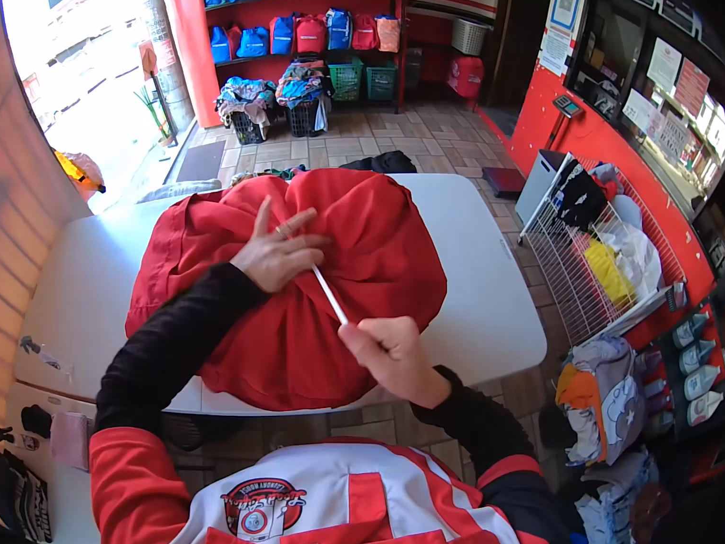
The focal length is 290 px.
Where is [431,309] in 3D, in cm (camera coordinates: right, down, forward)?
(9.8, 5.2, 40.4)

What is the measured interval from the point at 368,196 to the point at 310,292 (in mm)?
145

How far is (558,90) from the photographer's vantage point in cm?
162.7

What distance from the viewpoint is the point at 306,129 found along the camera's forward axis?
2414 millimetres

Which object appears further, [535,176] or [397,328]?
[535,176]

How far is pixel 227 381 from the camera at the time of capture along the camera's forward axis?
35.1 centimetres

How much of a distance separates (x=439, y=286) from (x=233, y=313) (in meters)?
0.279

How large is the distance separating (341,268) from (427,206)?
0.568 m

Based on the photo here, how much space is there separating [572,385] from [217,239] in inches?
54.06

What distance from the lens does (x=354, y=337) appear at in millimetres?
242

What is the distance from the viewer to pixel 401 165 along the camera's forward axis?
4.349 ft

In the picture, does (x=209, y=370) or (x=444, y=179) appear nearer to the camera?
(x=209, y=370)

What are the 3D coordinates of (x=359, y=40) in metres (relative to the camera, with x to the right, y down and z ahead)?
(0.051, -2.162, 2.116)

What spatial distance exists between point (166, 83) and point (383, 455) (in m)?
4.110

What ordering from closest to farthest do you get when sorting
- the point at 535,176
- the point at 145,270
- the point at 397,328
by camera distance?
1. the point at 397,328
2. the point at 145,270
3. the point at 535,176

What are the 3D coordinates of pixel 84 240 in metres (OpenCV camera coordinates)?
(-1.246, -0.150, 0.870)

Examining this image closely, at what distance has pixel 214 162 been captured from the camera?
7.342 ft

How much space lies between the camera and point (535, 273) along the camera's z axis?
5.796 ft

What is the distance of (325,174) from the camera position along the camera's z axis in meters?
0.393

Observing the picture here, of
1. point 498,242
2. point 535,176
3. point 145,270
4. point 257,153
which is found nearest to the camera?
point 145,270

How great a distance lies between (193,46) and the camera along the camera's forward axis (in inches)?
69.61

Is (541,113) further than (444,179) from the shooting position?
Yes

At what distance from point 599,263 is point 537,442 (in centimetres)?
99.1
